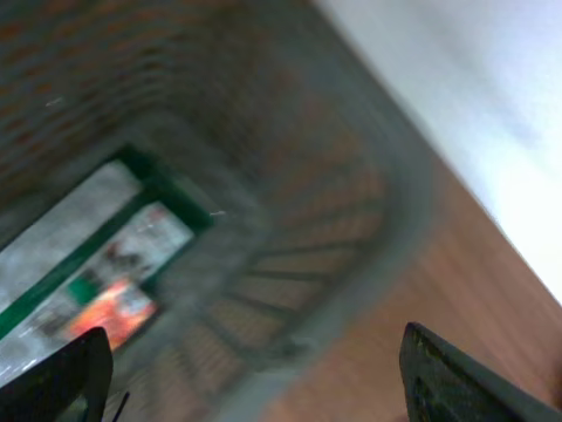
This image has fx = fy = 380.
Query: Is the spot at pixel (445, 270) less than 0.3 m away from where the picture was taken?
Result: no
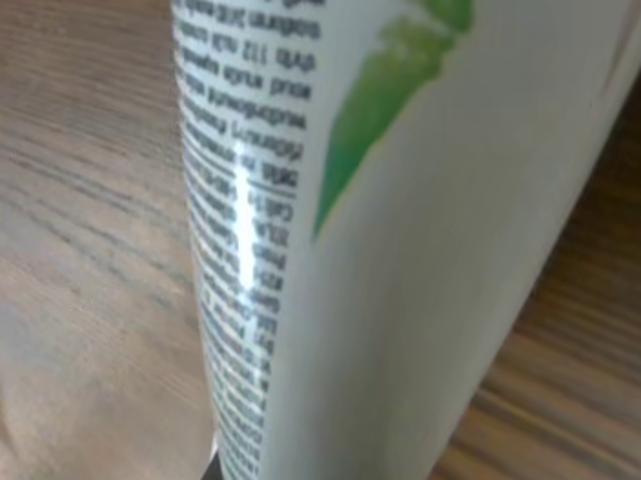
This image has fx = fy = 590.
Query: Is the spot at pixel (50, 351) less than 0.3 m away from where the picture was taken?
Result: yes
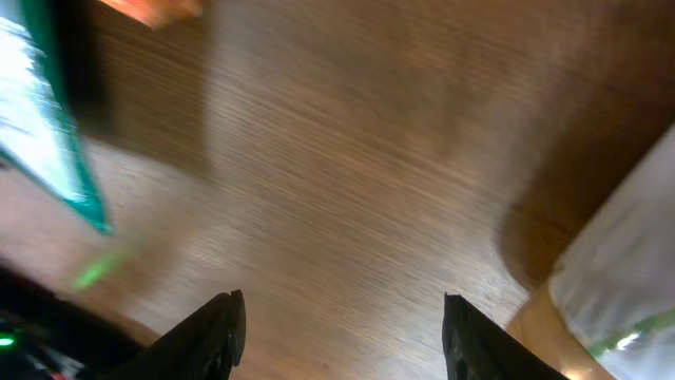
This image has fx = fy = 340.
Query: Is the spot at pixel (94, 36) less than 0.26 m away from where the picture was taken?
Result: yes
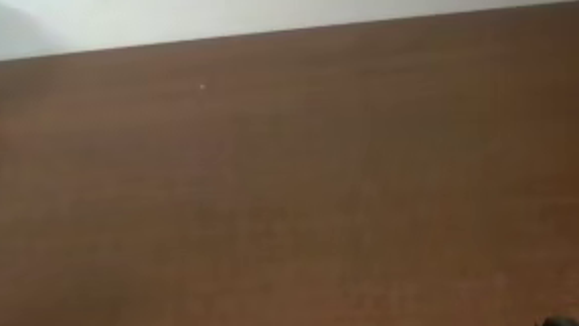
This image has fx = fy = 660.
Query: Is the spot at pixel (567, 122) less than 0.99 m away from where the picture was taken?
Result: yes
